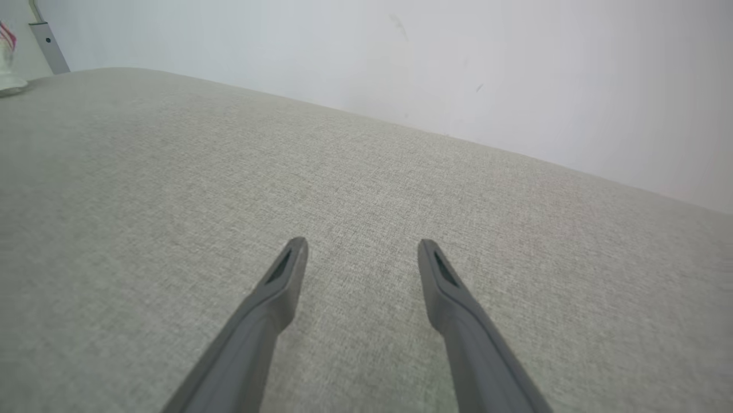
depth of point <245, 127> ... 23.2 cm
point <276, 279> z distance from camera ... 8.5 cm
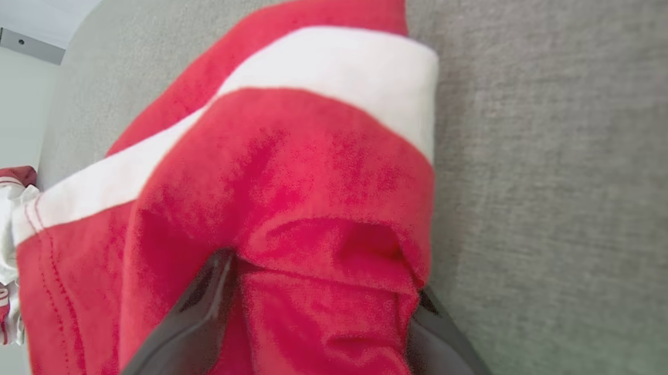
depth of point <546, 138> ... 9.7 cm
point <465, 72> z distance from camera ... 11.5 cm
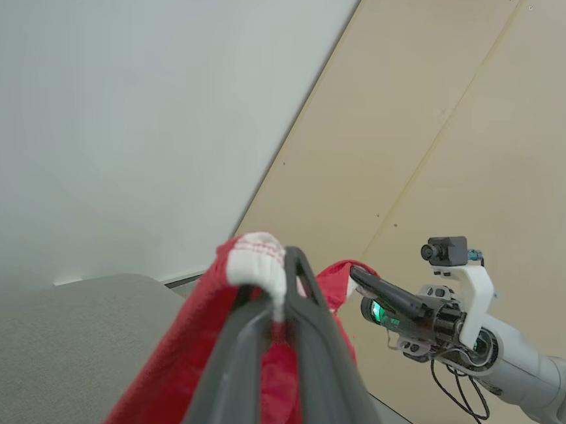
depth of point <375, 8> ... 134.1 cm
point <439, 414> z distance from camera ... 126.2 cm
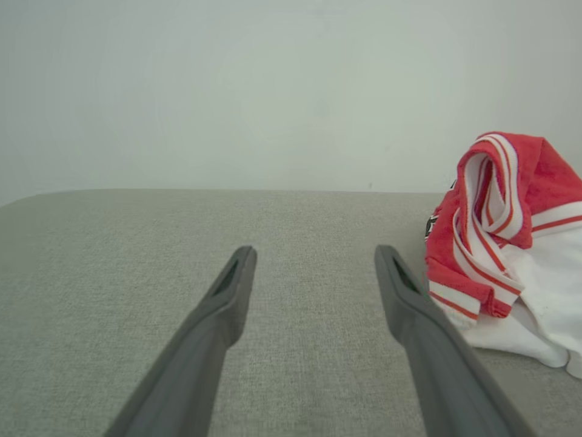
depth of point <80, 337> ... 20.8 cm
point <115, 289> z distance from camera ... 24.5 cm
